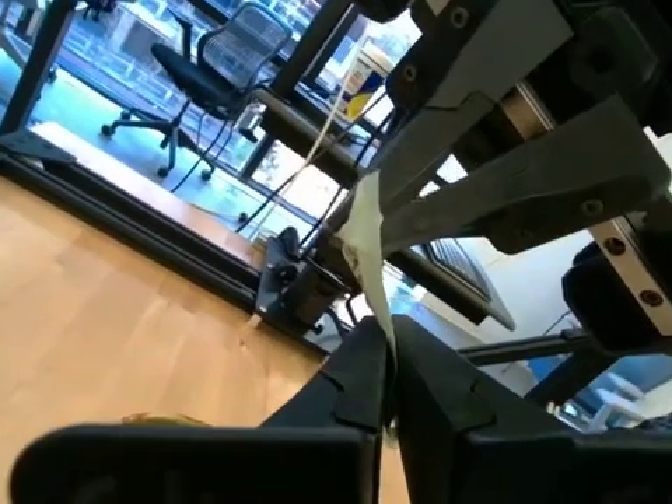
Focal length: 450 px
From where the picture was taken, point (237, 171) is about three thousand one hundred ninety-five millimetres away.
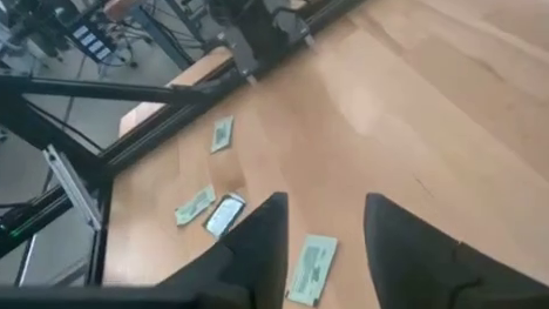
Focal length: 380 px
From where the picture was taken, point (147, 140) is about six hundred fifty-six millimetres away.
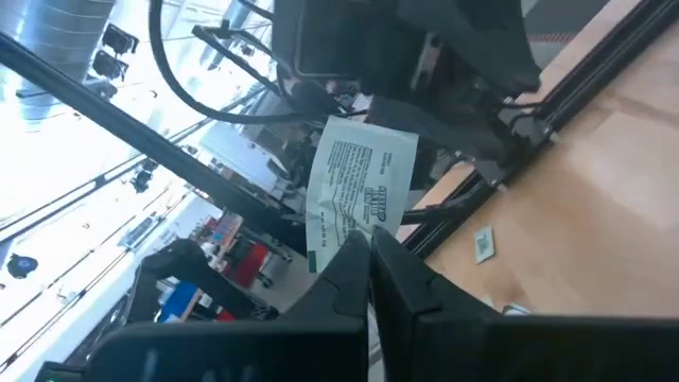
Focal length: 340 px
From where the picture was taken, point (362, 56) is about two hundred millimetres away.
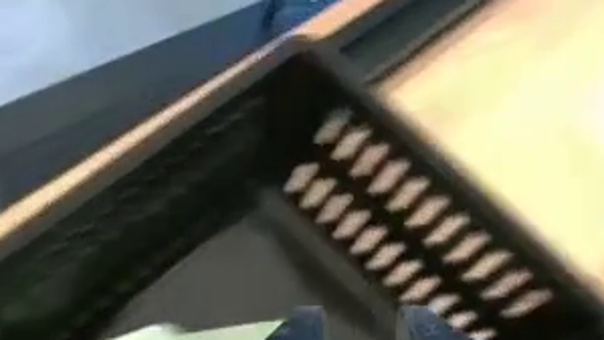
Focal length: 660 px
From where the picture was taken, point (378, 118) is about one hundred seventy-one millimetres away.
